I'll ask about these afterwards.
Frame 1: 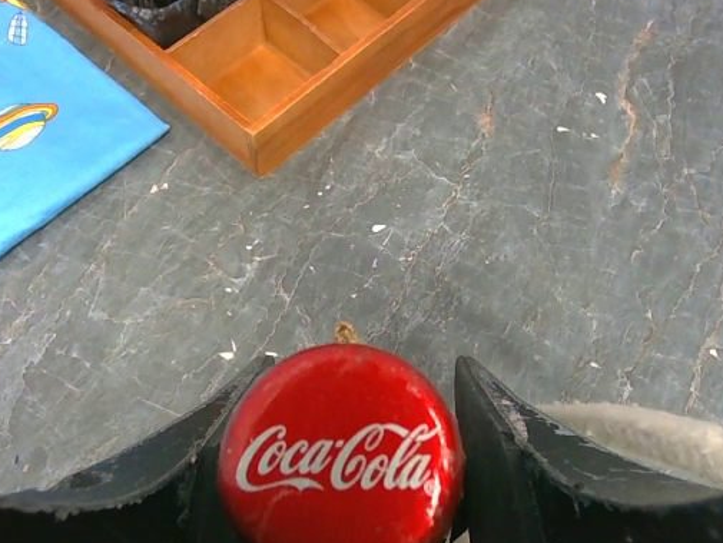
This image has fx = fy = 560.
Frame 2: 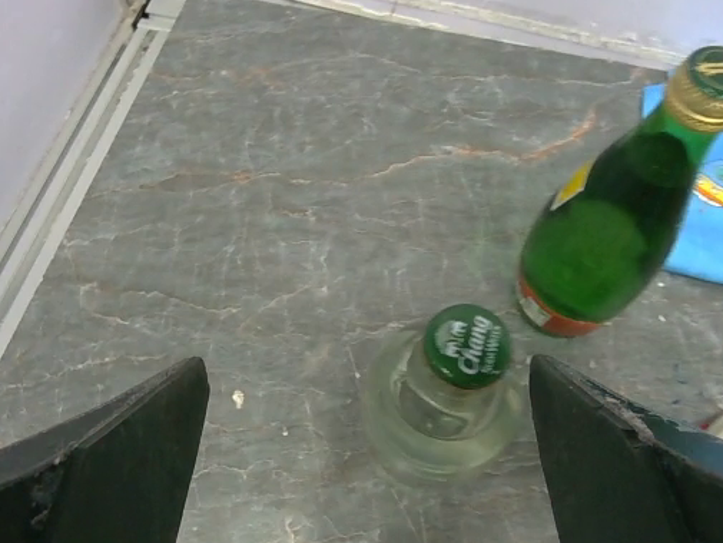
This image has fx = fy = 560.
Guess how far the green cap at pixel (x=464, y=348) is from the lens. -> approximately 6.4in
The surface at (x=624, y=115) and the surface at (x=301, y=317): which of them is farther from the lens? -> the surface at (x=624, y=115)
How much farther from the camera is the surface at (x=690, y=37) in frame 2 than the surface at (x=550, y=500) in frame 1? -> 14.0in
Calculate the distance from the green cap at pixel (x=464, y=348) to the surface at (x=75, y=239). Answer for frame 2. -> approximately 12.1in
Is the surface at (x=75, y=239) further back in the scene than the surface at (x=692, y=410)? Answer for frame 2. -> yep
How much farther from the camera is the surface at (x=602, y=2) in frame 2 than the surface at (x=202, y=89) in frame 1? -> 2.6in
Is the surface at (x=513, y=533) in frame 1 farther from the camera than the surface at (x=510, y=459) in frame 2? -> nope
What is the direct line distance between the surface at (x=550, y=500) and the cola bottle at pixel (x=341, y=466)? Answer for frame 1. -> approximately 1.2in
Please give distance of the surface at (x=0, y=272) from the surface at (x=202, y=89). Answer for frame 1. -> approximately 6.7in
